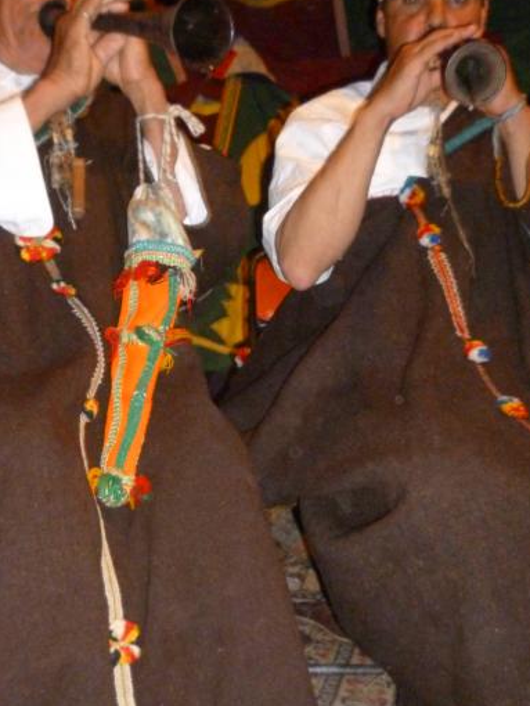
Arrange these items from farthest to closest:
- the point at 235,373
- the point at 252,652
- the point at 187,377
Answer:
the point at 235,373 → the point at 187,377 → the point at 252,652

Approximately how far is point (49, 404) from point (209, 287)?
516 mm

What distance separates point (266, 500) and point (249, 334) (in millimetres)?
715

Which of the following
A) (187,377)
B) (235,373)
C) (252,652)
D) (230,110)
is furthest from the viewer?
(230,110)

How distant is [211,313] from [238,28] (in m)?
0.79

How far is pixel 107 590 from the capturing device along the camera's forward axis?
1250 mm

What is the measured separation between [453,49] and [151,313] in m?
0.61

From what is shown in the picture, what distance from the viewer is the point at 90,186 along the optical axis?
1670mm

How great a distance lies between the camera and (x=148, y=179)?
1.68 m

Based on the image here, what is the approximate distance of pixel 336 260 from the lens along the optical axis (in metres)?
1.69

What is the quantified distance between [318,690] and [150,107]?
103 centimetres

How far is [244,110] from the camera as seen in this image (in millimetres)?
2493

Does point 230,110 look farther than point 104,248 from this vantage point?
Yes

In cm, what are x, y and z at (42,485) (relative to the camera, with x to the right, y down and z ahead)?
(-26, 15, 126)

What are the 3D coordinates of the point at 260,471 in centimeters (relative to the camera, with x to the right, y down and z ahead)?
(-1, 17, 154)

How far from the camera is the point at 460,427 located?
145 centimetres

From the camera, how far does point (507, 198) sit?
1.76 meters

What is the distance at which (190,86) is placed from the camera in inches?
100

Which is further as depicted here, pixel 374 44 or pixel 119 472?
pixel 374 44

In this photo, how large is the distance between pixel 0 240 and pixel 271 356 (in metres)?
0.52

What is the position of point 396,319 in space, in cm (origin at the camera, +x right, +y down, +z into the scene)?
(20, -5, 163)

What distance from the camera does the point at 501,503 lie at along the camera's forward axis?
1.36m

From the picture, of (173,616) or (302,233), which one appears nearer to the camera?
(173,616)
